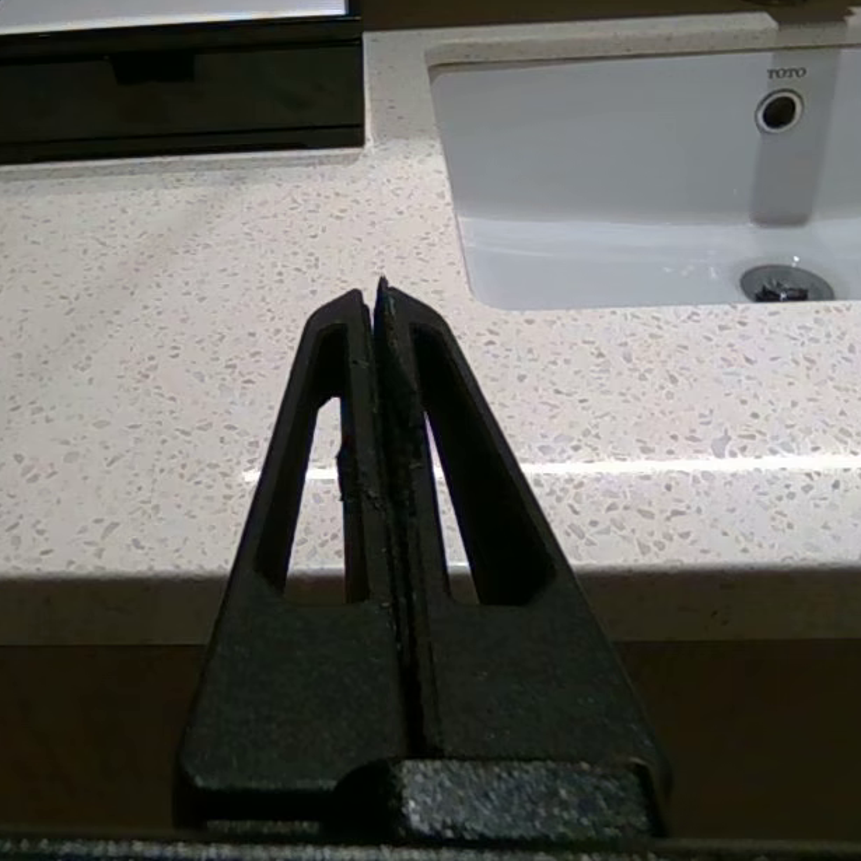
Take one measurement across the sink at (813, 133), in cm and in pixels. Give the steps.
Actual span ≈ 15.2 cm
Edge pixels: (810, 49), (818, 273)
Span in pixels = √((818 − 810)² + (273 − 49)²) = 224 px
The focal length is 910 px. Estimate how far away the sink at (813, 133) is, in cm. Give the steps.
Depth = focal length × actual span / span in pixels = 910 × 15.2 / 224 = 61.8 cm
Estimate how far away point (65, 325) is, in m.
0.38
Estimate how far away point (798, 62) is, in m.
0.60
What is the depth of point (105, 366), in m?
0.36
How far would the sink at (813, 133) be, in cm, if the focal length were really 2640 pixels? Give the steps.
Depth = focal length × actual span / span in pixels = 2640 × 15.2 / 224 = 179.1 cm
